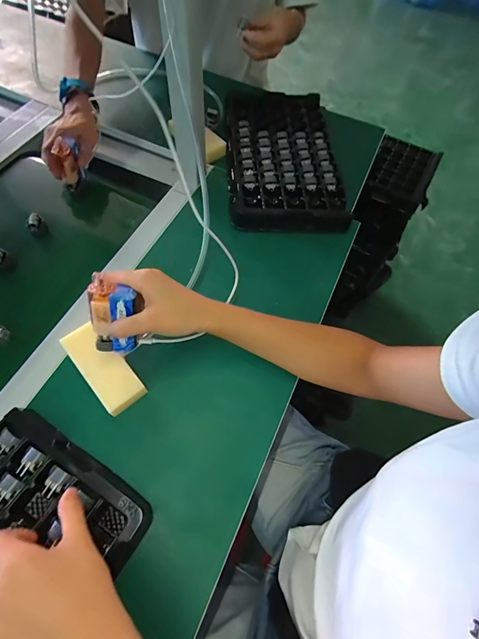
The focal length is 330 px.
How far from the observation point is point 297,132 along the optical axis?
66.6 cm

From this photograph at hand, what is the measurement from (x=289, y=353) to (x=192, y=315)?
130 mm

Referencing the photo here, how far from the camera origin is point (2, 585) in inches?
9.68

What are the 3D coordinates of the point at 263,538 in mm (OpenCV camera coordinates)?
(38, 350, 525)

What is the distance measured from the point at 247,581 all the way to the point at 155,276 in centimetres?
49.7

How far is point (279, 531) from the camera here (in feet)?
1.69

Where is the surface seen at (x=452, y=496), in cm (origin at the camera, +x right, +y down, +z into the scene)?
(14.9, 12.4, 23.0)

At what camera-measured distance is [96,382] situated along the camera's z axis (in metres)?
0.40

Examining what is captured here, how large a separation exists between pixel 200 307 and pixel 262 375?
0.13m

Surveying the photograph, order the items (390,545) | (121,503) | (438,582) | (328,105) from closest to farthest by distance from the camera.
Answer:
(438,582) → (390,545) → (121,503) → (328,105)

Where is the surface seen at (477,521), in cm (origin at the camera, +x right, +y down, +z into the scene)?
(15.1, 12.9, 20.9)

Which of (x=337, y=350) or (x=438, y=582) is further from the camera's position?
(x=337, y=350)

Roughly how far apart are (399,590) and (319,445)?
12.50 inches

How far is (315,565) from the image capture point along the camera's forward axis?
389 mm

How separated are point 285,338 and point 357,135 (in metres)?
0.61

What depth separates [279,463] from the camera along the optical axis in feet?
1.75

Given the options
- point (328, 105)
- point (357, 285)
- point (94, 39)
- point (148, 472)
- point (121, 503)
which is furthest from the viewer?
point (328, 105)

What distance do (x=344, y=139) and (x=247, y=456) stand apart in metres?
0.76

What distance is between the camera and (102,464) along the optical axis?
1.277ft

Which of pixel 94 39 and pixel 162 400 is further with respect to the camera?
pixel 94 39

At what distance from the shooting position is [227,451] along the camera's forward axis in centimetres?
42.0

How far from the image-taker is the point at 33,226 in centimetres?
53.6

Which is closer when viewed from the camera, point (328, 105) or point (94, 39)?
point (94, 39)
